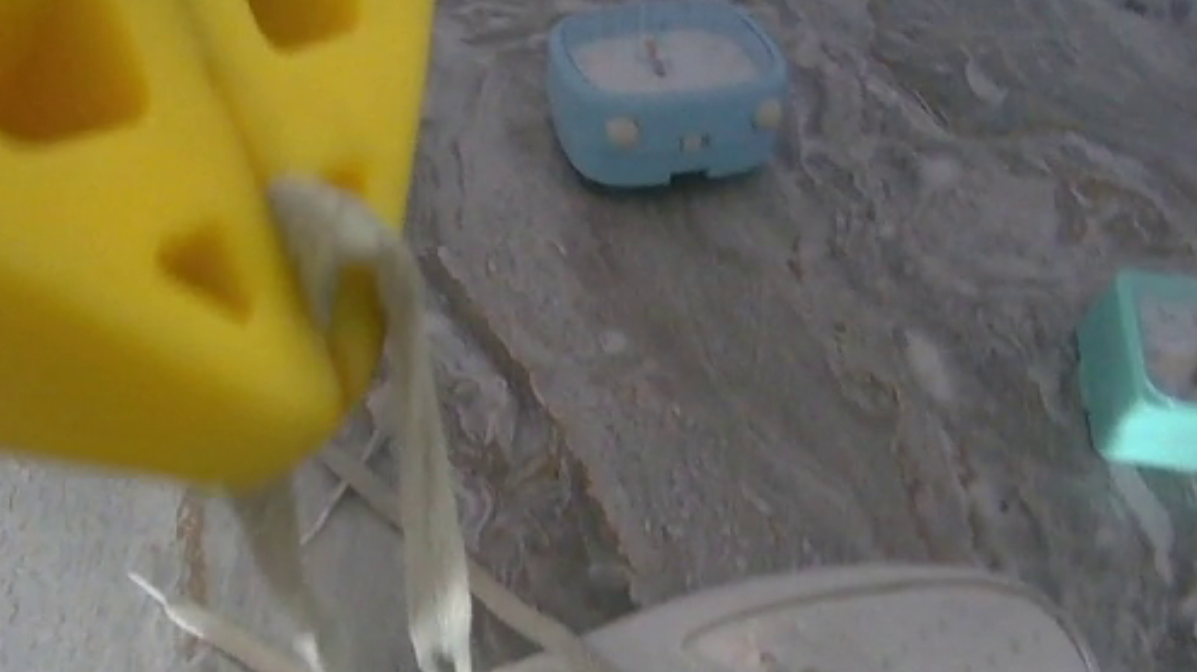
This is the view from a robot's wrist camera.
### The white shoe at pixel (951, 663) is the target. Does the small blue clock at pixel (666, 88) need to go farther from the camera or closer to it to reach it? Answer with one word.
closer

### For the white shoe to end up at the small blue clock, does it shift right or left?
left

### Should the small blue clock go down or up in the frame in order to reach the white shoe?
down

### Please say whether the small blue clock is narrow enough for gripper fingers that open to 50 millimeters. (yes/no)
no

